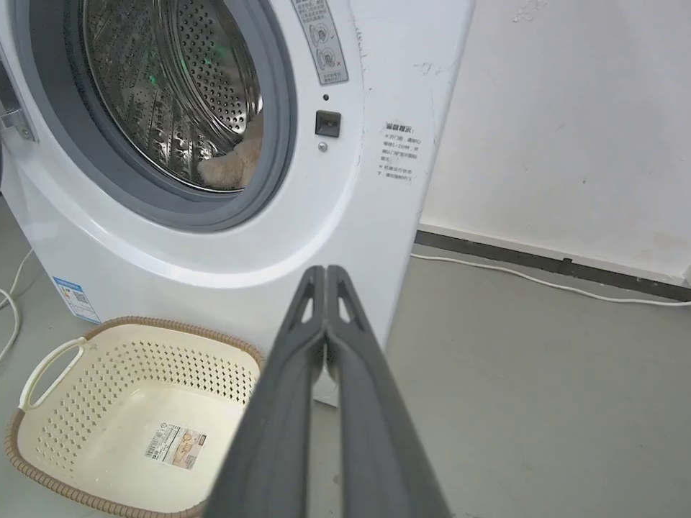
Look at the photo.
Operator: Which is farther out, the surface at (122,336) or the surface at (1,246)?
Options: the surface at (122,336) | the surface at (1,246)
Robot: the surface at (1,246)
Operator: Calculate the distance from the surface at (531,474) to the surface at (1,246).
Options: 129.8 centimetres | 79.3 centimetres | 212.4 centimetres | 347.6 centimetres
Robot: 129.8 centimetres
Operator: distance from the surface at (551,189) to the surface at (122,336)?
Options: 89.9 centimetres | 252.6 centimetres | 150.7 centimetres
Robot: 89.9 centimetres
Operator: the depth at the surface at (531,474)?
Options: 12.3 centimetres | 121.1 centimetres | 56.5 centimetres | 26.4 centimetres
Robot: 56.5 centimetres
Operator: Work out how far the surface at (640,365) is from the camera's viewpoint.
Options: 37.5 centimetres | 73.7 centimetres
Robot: 73.7 centimetres
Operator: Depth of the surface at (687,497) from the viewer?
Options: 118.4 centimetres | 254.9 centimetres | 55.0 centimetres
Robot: 55.0 centimetres
